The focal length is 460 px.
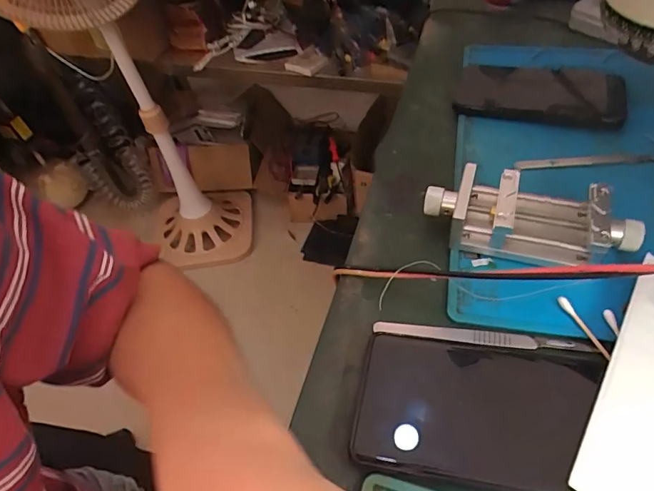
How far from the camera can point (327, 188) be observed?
1.326 metres

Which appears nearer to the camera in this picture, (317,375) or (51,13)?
(317,375)

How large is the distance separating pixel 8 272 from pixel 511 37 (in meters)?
0.501

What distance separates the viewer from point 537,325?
10.89 inches

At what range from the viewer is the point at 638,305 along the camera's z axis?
0.253m

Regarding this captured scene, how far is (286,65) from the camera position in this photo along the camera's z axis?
946mm

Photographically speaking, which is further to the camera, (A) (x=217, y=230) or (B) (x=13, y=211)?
(A) (x=217, y=230)

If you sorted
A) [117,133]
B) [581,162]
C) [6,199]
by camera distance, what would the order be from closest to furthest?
[6,199] → [581,162] → [117,133]

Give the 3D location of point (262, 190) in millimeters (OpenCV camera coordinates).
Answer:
(-192, -165, 1389)

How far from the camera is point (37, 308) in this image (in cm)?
26.4

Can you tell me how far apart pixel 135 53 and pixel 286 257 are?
2.065 ft

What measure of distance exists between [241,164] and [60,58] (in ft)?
1.724

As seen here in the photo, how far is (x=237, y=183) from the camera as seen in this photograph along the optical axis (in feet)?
4.943

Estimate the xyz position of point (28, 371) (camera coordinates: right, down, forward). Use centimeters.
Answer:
(-16.4, 7.0, 26.3)

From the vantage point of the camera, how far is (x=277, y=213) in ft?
4.508

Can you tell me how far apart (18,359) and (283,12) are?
92.8 centimetres

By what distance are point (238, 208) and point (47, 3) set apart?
0.681 meters

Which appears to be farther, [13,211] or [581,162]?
[581,162]

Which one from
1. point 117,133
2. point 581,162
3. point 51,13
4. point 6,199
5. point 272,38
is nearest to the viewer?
point 6,199

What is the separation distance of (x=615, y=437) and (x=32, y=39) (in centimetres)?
128.0

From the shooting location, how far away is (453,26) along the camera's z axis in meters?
0.530

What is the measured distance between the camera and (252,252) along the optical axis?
52.20 inches

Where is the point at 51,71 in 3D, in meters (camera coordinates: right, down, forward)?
(-0.649, -0.411, 1.124)
